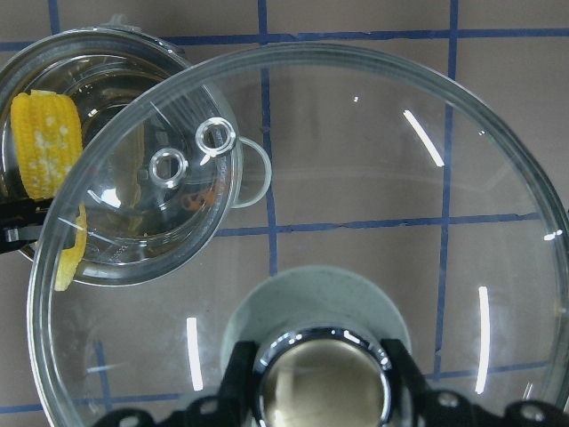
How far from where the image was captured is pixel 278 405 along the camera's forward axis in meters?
0.123

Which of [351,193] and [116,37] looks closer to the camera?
[116,37]

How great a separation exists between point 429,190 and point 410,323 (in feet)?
0.623

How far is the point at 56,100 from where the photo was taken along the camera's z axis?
35.1cm

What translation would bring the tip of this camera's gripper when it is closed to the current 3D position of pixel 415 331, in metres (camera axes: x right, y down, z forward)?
(0.173, 0.108, 0.427)

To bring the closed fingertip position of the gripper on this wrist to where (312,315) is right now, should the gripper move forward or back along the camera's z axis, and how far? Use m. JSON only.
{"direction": "back", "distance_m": 0.023}

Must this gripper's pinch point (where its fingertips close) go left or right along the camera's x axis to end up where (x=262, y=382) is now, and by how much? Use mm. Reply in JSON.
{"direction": "left", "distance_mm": 19}

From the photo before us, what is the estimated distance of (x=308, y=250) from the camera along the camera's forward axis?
550mm

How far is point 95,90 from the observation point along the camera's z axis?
42.0 centimetres

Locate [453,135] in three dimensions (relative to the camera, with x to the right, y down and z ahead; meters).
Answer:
(0.208, -0.098, 0.511)

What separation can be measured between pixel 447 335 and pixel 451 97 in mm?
494

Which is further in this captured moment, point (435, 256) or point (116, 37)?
point (435, 256)

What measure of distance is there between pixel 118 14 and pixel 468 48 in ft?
1.380

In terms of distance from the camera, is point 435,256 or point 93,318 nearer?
point 93,318

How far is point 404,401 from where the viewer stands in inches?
4.91

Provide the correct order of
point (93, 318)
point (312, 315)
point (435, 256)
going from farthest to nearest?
point (435, 256) > point (93, 318) > point (312, 315)

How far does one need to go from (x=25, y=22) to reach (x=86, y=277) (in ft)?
1.048

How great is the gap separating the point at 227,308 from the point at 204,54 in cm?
31.1

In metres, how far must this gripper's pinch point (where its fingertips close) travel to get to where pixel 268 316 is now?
0.033

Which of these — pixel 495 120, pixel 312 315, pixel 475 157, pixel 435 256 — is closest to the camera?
pixel 312 315

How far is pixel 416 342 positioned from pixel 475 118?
0.478 m

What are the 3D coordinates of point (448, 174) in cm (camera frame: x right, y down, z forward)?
(21.1, -5.2, 53.5)

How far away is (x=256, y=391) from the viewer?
0.125 m

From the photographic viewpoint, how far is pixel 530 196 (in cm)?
18.4

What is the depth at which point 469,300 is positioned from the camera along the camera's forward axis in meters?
0.583

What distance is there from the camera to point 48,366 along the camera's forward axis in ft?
0.589

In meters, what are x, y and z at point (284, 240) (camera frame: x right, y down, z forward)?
(-0.001, 0.034, 0.545)
